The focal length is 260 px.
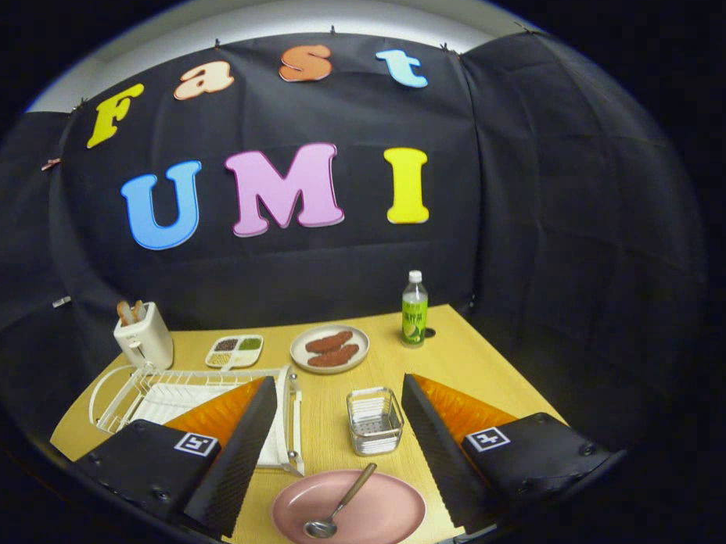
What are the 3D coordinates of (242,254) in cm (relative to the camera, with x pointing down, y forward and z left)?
(-6.6, 73.6, 37.5)

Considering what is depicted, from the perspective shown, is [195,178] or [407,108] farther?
[407,108]

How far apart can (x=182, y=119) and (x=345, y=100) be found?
0.571 m

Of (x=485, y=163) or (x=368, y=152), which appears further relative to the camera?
(x=485, y=163)

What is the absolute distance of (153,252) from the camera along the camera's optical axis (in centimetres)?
64.8

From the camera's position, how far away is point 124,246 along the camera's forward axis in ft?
1.982

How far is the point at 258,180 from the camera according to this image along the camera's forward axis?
2.258ft

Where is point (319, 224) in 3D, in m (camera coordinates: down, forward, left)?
(-0.169, 0.774, 0.133)

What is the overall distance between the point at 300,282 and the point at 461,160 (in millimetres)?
787

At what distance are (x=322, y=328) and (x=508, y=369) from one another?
49.2cm

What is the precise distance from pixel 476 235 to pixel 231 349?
0.975 meters

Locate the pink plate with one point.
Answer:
(381, 520)

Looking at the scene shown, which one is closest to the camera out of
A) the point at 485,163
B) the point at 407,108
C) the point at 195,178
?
the point at 195,178

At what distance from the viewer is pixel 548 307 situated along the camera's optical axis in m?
0.724

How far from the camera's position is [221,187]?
0.663 m

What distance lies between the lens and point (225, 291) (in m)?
0.752

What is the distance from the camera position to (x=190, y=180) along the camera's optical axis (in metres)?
0.626

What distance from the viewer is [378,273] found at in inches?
34.01
